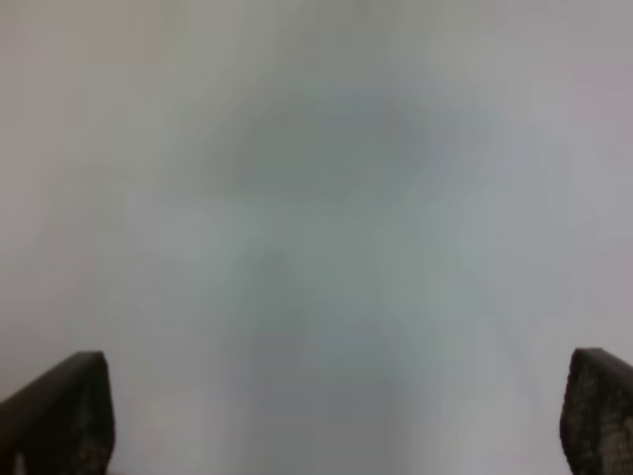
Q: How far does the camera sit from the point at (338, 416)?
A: 33.4cm
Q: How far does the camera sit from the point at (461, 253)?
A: 36.8cm
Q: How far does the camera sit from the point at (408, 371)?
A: 34.1cm
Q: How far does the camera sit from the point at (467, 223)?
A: 37.5cm
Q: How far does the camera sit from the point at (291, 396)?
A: 33.9cm
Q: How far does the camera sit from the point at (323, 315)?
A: 35.6cm
